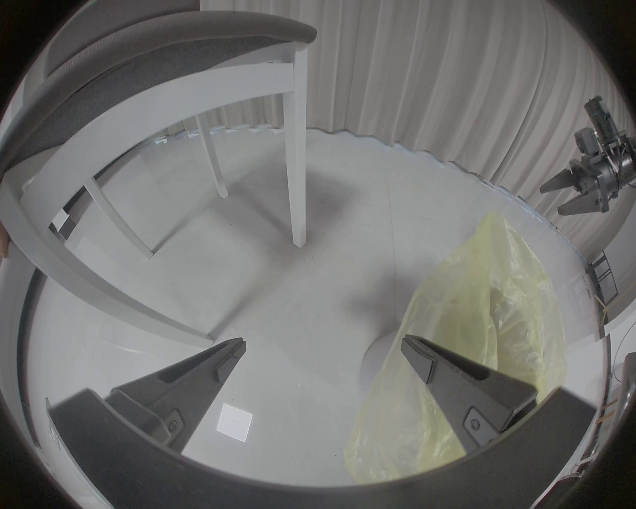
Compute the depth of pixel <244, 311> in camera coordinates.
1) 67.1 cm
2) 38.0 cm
2
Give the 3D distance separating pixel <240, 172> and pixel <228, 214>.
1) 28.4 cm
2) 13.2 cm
1
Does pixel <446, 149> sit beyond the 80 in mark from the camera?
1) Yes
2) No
2
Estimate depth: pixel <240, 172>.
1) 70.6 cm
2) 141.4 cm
1
